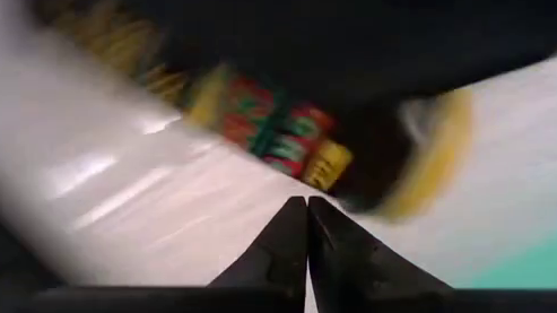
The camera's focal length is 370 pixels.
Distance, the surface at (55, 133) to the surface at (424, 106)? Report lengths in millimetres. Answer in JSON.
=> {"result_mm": 146}
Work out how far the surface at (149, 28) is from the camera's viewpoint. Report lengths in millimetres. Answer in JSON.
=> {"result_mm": 127}
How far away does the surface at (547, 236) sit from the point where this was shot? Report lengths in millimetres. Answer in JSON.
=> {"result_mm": 154}
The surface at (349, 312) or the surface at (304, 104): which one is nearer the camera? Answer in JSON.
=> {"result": "surface at (349, 312)"}
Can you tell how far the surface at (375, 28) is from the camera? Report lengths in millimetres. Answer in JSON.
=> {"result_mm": 122}
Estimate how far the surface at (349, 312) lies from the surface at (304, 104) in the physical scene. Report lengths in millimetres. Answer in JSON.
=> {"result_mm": 82}
